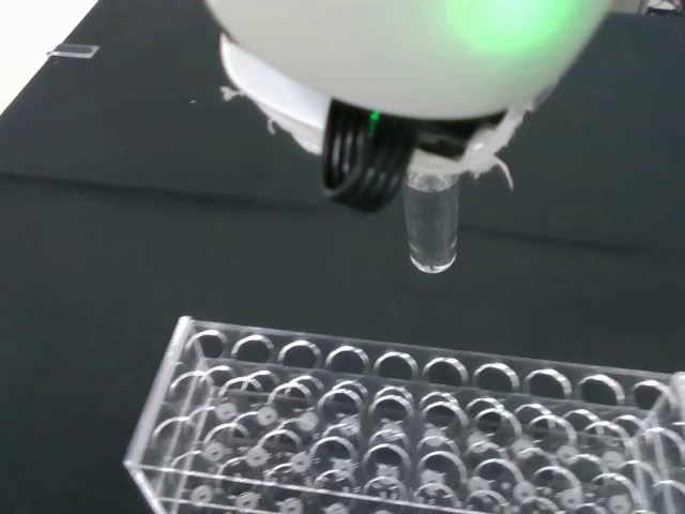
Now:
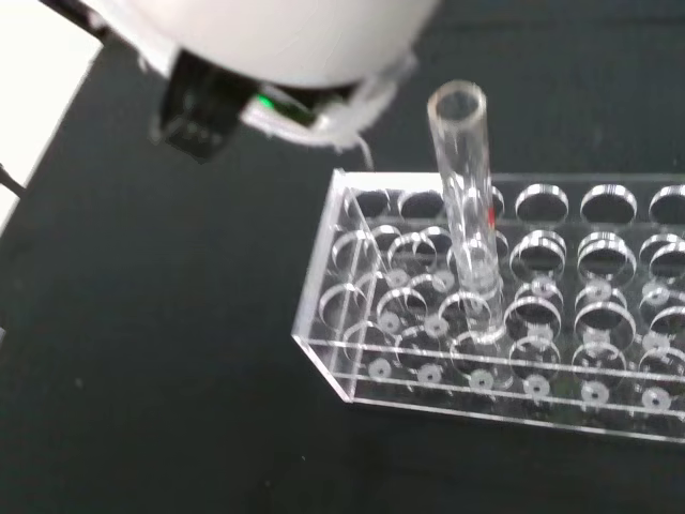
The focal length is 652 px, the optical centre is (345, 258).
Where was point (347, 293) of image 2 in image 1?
[179, 423]
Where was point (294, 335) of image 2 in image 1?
[127, 460]
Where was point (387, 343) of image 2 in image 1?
[211, 470]
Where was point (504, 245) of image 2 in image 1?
[318, 390]
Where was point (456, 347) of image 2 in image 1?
[271, 476]
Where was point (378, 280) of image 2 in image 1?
[208, 411]
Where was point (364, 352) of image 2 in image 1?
[188, 478]
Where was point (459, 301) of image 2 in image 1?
[277, 435]
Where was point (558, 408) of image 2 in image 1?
out of view
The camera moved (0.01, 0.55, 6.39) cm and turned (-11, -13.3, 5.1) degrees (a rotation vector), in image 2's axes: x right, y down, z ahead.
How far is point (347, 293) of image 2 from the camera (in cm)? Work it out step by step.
Match in image 1: (179, 423)
Lens distortion: small
Corrected for the turn = (179, 423) rotated by (11, 13.3, -5.1) degrees = (345, 298)
Parallax in y = 298 − 293 = 5 px, too small to triangulate
Depth ≈ 29.1 cm
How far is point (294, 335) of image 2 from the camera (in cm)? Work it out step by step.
Match in image 1: (127, 460)
Lens distortion: small
Corrected for the turn = (127, 460) rotated by (11, 13.3, -5.1) degrees = (303, 333)
Parallax in x = 303 − 294 = 9 px, too small to triangulate
Depth ≈ 25.3 cm
